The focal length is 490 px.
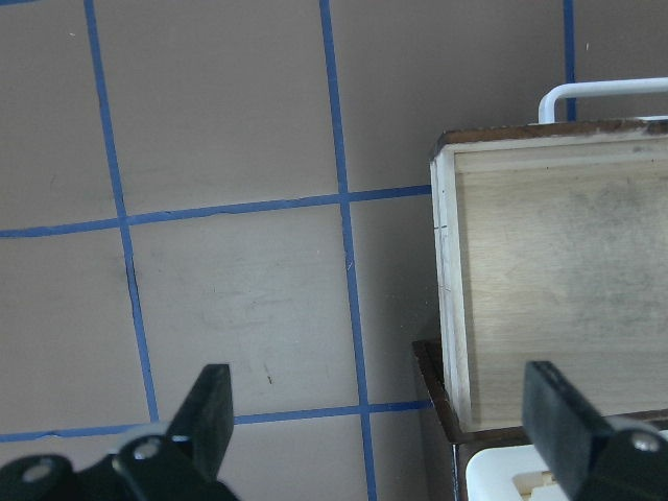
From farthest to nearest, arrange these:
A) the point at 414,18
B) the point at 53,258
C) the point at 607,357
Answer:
the point at 53,258, the point at 414,18, the point at 607,357

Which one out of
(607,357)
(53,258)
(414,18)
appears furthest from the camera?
(53,258)

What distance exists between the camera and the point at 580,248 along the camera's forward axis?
1.322ft

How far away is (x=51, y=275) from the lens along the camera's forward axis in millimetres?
539

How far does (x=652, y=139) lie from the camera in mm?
360

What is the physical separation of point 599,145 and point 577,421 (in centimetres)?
31.4

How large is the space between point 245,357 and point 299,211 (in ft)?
0.572

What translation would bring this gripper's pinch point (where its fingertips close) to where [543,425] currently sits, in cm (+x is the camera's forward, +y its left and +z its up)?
(-3.1, -4.1, -0.8)

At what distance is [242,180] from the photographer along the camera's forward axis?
0.519 metres

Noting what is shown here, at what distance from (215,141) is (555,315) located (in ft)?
1.215

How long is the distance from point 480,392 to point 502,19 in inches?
14.34

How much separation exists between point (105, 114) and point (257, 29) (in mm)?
183

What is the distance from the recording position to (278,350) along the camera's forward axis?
543 millimetres

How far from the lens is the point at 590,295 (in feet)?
1.319

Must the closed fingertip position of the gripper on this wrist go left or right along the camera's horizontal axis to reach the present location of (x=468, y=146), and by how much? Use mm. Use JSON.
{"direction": "right", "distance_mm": 77}

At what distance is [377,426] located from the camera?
0.551 m

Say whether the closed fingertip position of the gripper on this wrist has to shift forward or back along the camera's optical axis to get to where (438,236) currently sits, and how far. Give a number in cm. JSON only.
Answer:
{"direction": "forward", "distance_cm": 23.6}

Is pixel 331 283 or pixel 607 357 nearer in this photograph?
pixel 607 357

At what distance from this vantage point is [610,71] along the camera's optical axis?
0.494m

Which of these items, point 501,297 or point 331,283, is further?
point 331,283

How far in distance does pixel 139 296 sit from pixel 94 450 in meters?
0.194

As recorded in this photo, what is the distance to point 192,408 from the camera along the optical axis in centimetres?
11.7

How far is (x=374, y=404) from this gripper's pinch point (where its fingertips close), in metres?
0.412

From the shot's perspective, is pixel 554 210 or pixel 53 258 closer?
pixel 554 210

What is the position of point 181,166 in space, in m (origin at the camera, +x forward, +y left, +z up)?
(0.519, 0.172, 0.088)

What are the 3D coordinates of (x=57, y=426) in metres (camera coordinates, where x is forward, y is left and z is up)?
(0.562, 0.329, -0.205)

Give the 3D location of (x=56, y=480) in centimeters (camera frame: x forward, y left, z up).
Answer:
(9.1, 5.3, -4.3)
